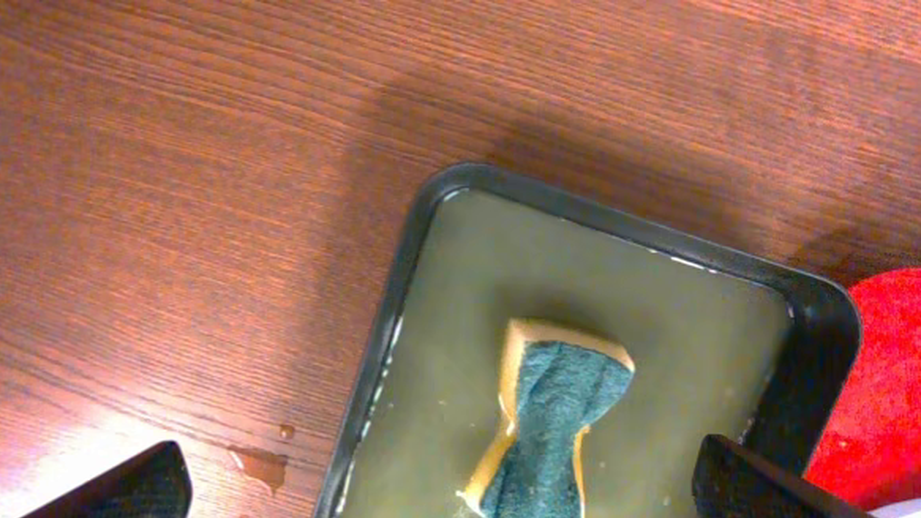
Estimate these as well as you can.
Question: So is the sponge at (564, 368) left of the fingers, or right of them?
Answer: My answer: right.

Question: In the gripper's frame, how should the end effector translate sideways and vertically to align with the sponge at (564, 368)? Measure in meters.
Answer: Move 0.05 m right and 0.05 m down.

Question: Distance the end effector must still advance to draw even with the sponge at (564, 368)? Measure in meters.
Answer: 0.11 m more.

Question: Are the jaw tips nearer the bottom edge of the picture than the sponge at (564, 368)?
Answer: Yes.

